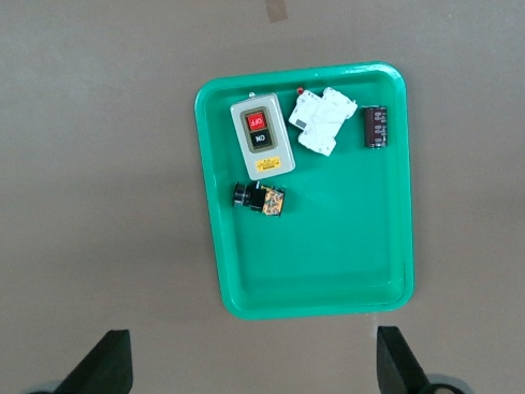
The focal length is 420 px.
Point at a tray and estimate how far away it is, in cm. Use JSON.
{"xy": [335, 254], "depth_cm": 58.3}
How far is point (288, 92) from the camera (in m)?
0.53
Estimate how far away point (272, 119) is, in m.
0.50
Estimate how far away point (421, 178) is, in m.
0.56
